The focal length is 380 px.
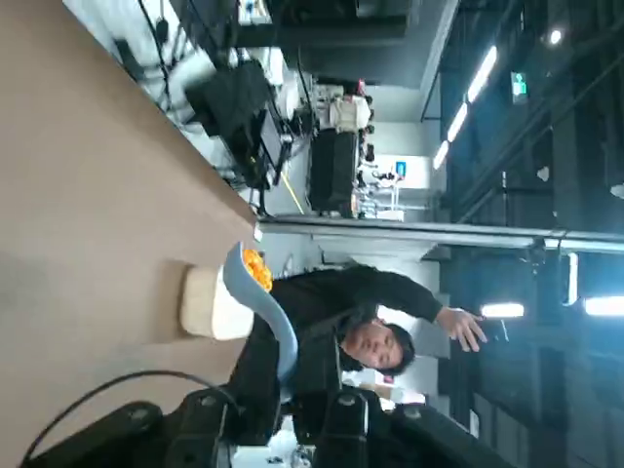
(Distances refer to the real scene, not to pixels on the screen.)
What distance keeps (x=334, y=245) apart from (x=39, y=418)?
7.879m

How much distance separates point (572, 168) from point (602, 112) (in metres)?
0.681

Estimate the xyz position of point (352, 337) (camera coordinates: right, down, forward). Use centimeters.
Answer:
(14.9, 39.8, 150.2)

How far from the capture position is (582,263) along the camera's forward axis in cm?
419.9

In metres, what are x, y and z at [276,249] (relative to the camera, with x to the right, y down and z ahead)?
(-0.513, 0.147, 5.026)

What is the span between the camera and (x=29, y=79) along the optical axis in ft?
1.002

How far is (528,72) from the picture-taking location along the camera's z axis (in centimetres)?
554.6

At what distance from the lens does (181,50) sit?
1.802 feet

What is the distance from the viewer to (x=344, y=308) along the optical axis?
144.3cm

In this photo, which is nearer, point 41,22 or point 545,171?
point 41,22

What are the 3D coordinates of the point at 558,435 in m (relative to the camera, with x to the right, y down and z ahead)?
(3.143, 2.553, 4.833)

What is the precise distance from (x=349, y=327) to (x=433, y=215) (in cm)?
619.4

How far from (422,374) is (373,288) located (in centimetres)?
810.8

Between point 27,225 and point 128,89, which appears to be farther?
point 128,89

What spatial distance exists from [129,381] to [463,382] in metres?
8.935

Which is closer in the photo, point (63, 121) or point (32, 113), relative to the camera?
point (32, 113)

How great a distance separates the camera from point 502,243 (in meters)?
0.905

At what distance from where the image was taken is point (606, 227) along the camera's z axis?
12.675 ft

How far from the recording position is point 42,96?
31.8 centimetres

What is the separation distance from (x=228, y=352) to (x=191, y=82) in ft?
1.783

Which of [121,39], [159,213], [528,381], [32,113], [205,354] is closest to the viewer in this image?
[32,113]

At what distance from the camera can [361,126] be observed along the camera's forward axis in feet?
20.989

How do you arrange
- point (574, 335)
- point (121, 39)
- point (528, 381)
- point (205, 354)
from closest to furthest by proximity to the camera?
point (121, 39), point (205, 354), point (574, 335), point (528, 381)
